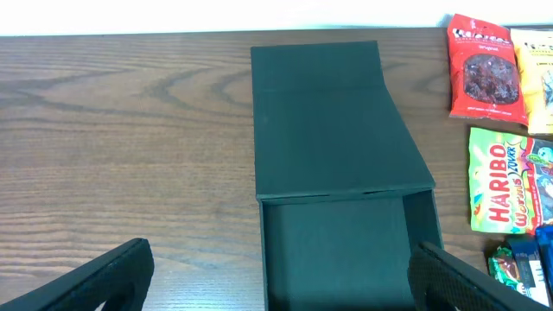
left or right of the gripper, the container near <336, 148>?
Relative to the gripper, the container near <336, 148> is on the right.

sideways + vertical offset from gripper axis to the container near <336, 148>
To line the gripper up with the container near <336, 148> in its own frame, it should move 2.8 in to the right and 2.8 in down.

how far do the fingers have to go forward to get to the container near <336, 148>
Counting only the direction the gripper points, the container near <336, 148> is ahead of the jaw tips by 9.7 in.

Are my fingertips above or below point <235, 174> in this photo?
In the photo, the fingertips are below point <235, 174>.

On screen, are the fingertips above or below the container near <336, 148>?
In the image, the fingertips are below the container near <336, 148>.

